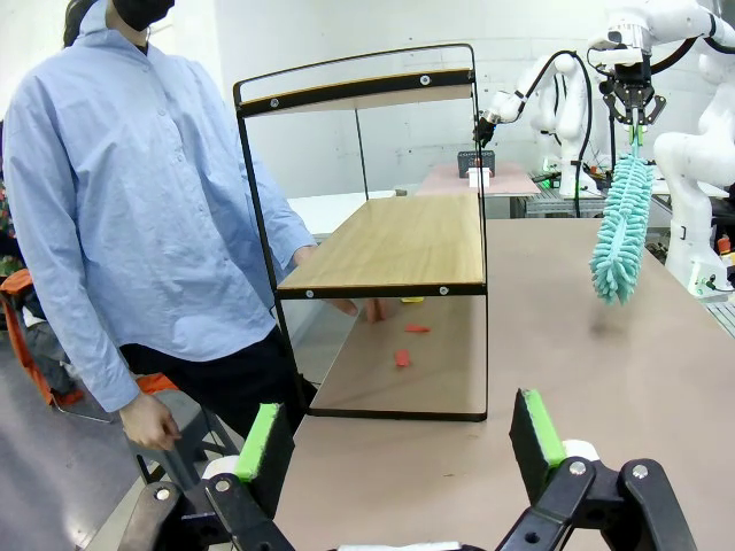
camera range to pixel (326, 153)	3.05 m.
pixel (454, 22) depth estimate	2.75 m.
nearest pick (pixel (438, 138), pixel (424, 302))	Pixel (424, 302).
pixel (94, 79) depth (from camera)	0.43 m.
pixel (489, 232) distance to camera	0.99 m.
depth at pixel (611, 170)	2.06 m.
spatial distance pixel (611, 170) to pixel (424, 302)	2.02 m.
